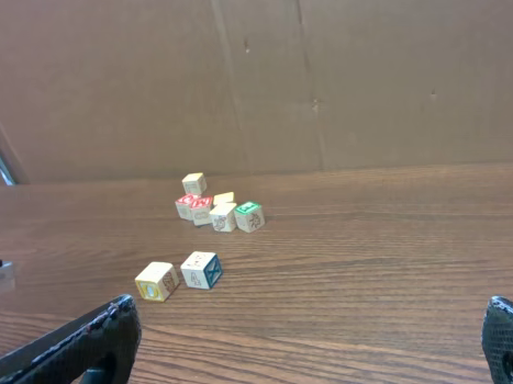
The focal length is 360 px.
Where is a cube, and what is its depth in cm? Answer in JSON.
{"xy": [249, 212], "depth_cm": 49.0}
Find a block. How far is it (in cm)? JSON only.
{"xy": [156, 280], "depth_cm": 38.5}
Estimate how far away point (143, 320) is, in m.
0.37
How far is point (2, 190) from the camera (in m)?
0.85
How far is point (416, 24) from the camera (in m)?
0.51
